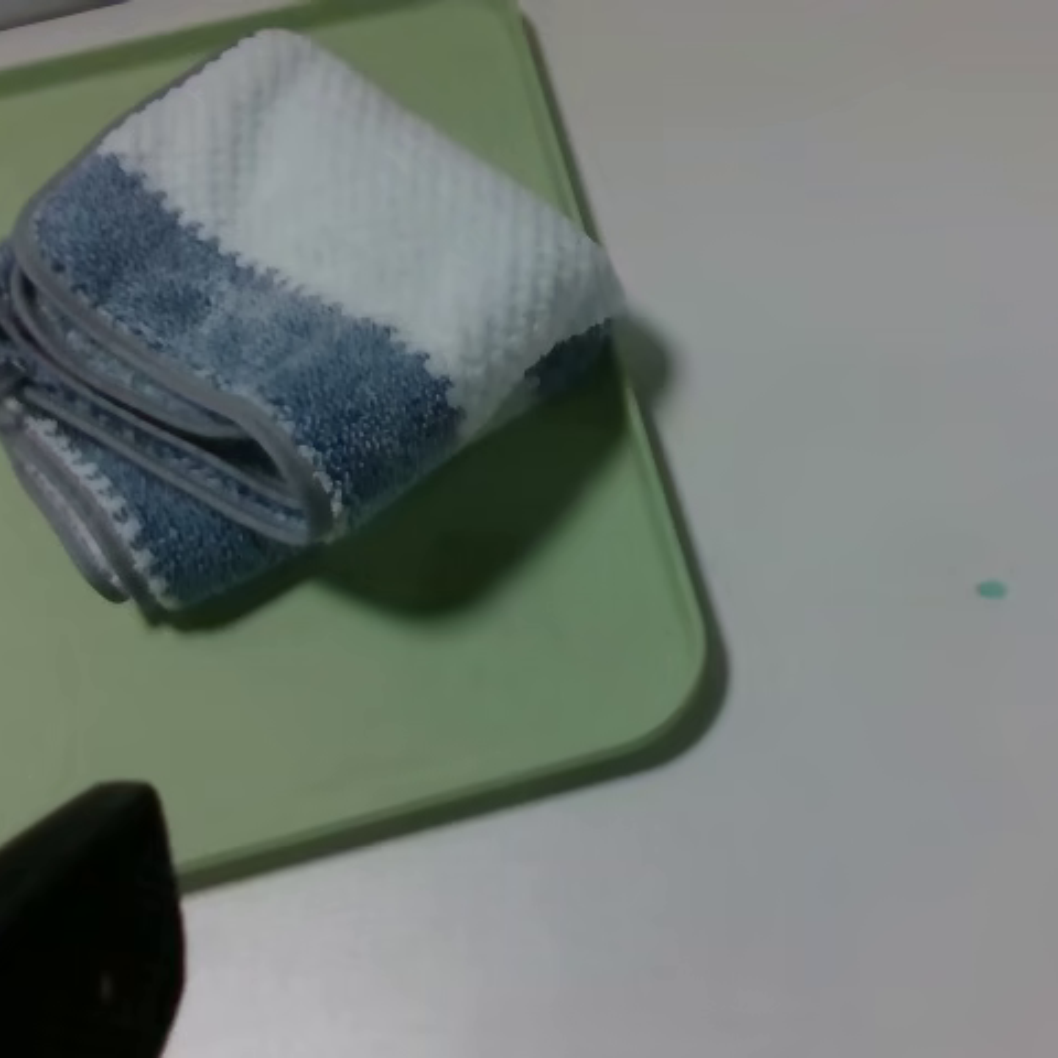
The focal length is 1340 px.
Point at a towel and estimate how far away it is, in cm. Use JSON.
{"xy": [274, 298], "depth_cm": 37.9}
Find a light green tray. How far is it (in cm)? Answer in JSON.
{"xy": [494, 649], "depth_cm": 38.3}
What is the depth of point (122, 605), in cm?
40.0
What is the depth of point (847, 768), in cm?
35.8
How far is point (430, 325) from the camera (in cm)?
37.2
